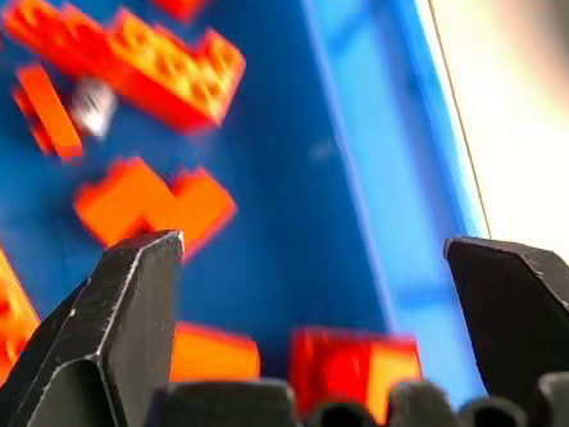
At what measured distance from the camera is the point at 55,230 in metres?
0.178

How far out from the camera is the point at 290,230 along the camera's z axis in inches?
8.06

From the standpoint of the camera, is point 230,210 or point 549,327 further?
point 230,210

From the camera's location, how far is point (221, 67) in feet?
0.640

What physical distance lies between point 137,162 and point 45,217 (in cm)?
3.9

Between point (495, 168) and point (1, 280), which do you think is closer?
point (1, 280)

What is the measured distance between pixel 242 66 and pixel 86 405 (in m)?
0.180

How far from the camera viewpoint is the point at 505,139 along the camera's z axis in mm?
259

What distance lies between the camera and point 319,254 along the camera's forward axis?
8.06 inches

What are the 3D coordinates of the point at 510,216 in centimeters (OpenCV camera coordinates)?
(11.1, 0.1, 24.6)

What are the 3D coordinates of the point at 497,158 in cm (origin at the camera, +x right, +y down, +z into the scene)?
(10.7, -2.8, 25.4)

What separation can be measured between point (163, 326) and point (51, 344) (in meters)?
0.025

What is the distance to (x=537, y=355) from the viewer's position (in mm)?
72

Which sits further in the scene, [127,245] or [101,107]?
[101,107]

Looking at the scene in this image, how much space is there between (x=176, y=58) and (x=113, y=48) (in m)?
0.022

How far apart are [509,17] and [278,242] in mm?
193

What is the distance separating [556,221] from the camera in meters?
0.254

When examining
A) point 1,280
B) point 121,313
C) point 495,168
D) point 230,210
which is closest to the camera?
point 121,313

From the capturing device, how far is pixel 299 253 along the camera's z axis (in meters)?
0.203

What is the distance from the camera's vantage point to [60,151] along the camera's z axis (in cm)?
18.1

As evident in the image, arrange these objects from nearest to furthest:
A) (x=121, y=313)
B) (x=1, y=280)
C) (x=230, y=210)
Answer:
(x=121, y=313) < (x=1, y=280) < (x=230, y=210)

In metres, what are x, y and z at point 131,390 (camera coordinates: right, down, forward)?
(-0.020, 0.024, 0.066)

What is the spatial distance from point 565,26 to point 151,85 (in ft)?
0.805
